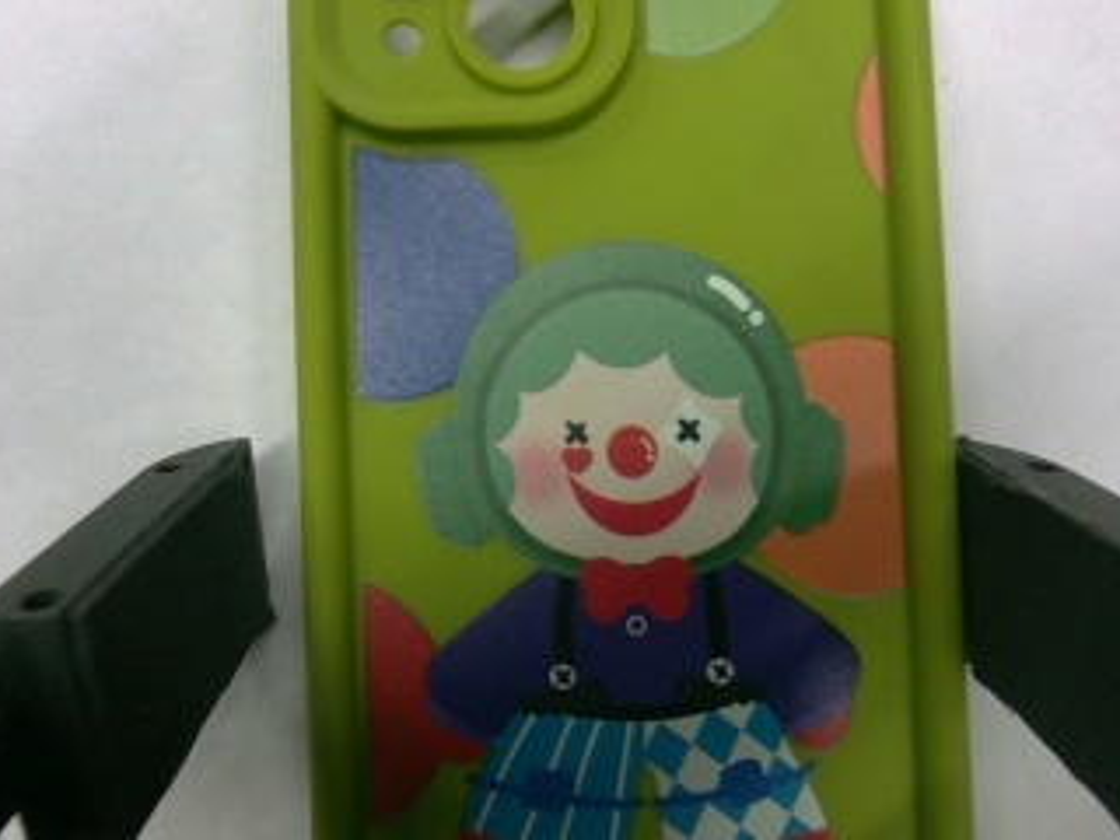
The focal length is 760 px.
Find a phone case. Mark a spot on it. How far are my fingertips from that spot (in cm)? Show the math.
Where the fingertips would meet: pixel (593, 470), depth: about 11.4 cm
Phone case: pixel (628, 495), depth: about 9.1 cm
Forward = object depth - fingertip depth = 9.1 - 11.4 = -2.3 cm
Right of the fingertips: about 0.2 cm
Down from the fingertips: about 0.1 cm
Distance = sqrt(forward^2 + right^2 + down^2) = sqrt((-2.3)^2 + 0.2^2 + 0.1^2) = 2.3 cm
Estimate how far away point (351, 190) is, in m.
0.09
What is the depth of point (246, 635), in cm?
8.6
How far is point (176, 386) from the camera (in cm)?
10.3
